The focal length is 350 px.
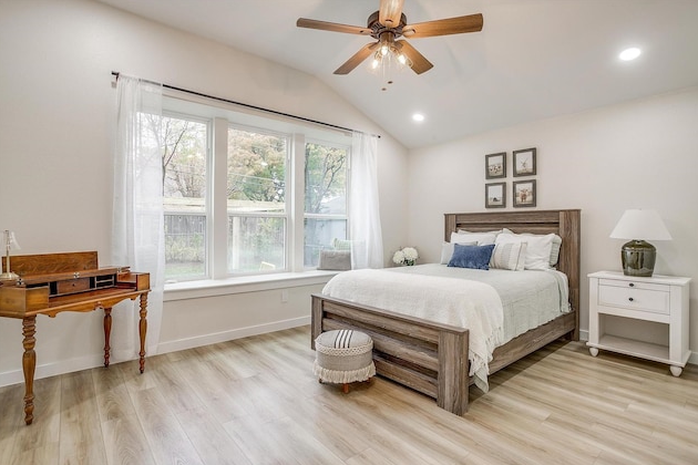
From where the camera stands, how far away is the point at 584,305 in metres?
3.59

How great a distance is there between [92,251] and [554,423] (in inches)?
135

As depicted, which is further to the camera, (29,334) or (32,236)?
(32,236)

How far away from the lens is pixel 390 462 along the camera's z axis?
1.71m

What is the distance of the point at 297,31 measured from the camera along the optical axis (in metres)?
3.32

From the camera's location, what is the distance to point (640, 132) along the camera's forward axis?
3250 mm

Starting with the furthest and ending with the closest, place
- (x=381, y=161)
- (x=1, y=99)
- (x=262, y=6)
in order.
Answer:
1. (x=381, y=161)
2. (x=262, y=6)
3. (x=1, y=99)

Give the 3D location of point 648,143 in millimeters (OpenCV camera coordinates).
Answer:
(2742, -815, 3208)

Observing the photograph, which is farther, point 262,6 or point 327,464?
point 262,6

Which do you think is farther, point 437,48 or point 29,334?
point 437,48

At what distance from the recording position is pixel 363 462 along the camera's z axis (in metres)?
1.70

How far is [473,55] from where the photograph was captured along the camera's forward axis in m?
3.29

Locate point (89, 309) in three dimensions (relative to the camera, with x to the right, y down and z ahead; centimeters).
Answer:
(-171, 51, 230)

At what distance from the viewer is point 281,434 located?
6.37ft

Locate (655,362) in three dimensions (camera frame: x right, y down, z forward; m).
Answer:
(2.64, 1.12, 3.01)

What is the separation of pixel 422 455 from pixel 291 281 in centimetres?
254

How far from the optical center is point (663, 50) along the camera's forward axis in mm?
2744

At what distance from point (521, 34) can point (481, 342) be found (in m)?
2.54

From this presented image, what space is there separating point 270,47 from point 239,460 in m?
3.53

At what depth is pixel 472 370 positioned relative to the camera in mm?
2201

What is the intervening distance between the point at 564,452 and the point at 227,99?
3813 mm

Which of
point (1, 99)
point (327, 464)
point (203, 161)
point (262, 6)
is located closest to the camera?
point (327, 464)

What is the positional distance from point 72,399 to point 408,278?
2457 millimetres
